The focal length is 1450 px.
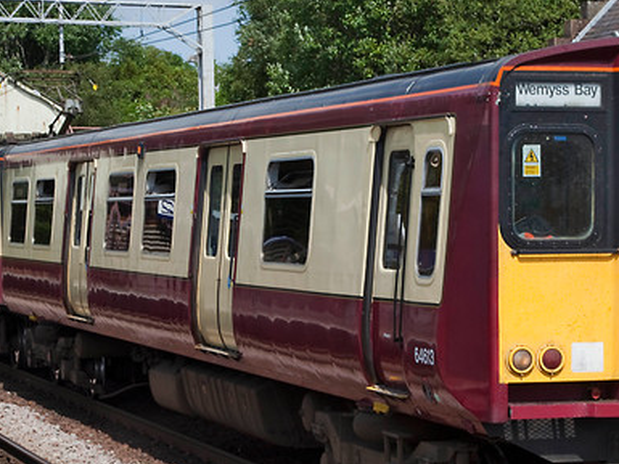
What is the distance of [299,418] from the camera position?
12.3 metres

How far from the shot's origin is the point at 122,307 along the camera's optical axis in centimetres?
1496

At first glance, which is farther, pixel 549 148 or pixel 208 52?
pixel 208 52

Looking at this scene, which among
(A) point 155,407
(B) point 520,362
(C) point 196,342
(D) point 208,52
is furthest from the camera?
(D) point 208,52

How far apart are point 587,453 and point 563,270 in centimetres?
111

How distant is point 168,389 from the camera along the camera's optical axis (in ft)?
48.3

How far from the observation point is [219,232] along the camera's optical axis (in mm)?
12589

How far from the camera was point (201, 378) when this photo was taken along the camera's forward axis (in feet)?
45.0

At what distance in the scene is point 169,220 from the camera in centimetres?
1377

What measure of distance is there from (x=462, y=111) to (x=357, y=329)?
1.91 metres

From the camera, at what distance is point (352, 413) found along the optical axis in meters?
10.6

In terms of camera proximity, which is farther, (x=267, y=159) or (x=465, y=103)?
(x=267, y=159)

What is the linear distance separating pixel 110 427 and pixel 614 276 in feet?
29.9

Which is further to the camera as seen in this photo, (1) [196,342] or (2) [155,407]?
(2) [155,407]

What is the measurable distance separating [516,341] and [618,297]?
713 millimetres

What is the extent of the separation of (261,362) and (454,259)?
3.41m

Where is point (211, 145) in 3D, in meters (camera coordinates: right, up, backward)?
(-0.86, 0.77, -12.85)

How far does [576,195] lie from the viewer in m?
8.55

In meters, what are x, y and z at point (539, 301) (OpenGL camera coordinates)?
(1.34, -0.40, -8.40)

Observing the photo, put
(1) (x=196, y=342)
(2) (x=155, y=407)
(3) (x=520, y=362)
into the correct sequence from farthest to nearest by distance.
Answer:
(2) (x=155, y=407), (1) (x=196, y=342), (3) (x=520, y=362)

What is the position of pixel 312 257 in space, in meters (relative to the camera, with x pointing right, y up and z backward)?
(0.02, -0.19, -10.66)

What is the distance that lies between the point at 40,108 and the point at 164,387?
27.0 metres

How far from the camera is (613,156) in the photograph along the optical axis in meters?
8.61
